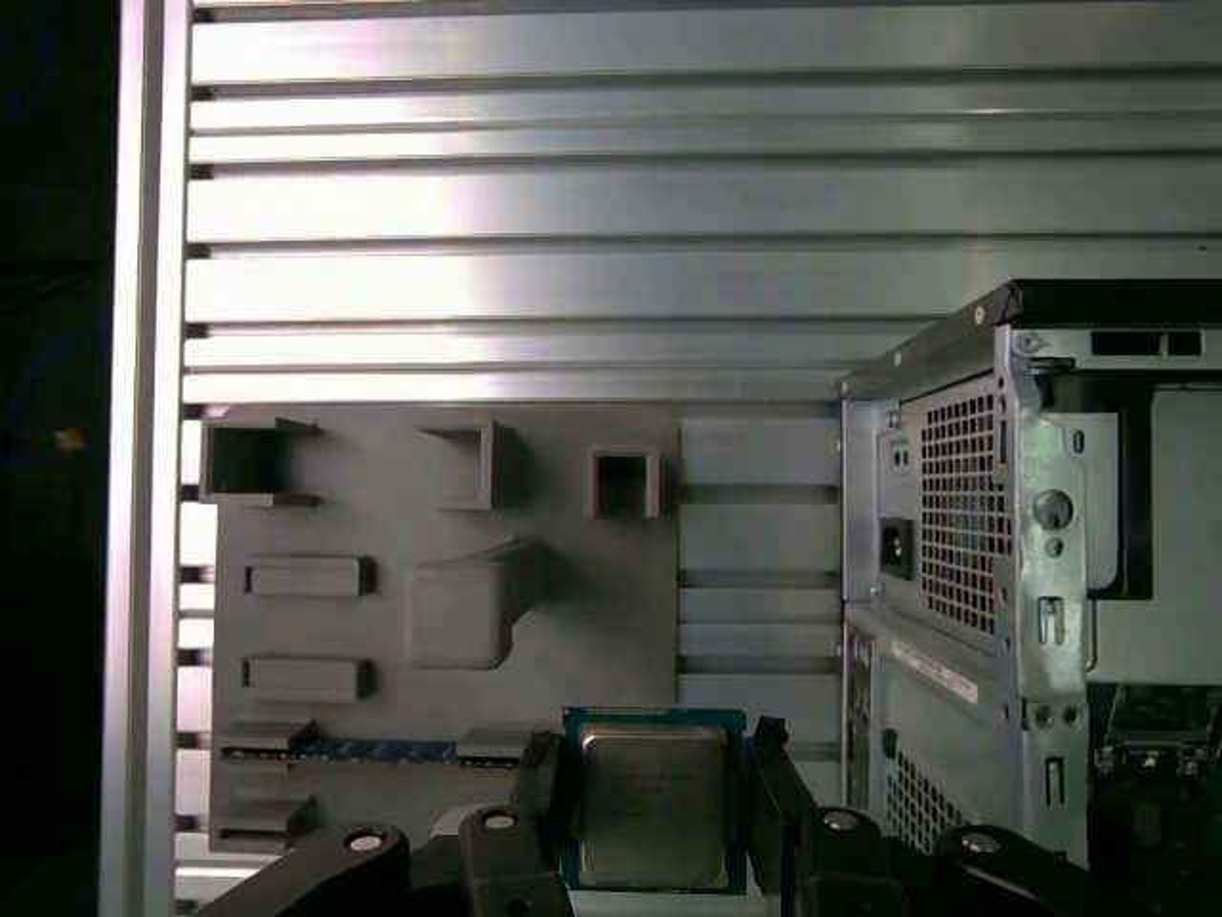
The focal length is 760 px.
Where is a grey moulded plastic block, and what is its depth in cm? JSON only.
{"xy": [468, 600], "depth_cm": 21.3}
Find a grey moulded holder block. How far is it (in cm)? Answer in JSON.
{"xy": [621, 472], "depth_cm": 33.7}
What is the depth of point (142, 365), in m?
0.374
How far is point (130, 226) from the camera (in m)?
0.373
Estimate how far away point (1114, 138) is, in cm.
35.3
